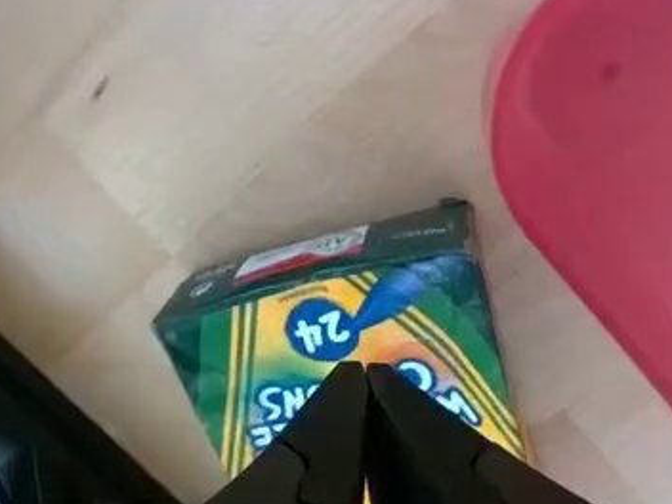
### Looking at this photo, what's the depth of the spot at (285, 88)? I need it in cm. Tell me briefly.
The camera is 13.2 cm from the spot at (285, 88).

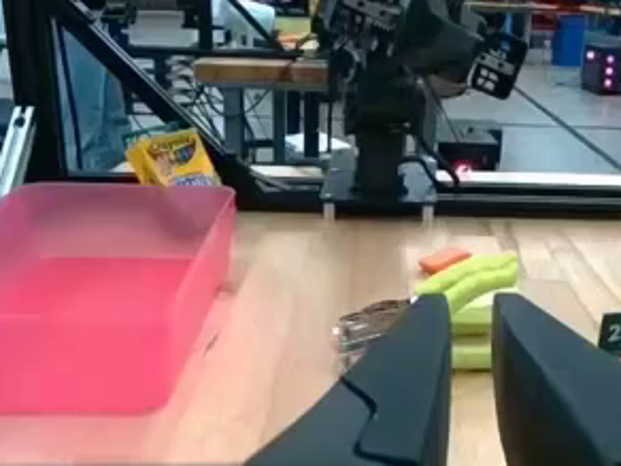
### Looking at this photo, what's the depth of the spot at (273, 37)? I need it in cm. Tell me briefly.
The camera is 215.2 cm from the spot at (273, 37).

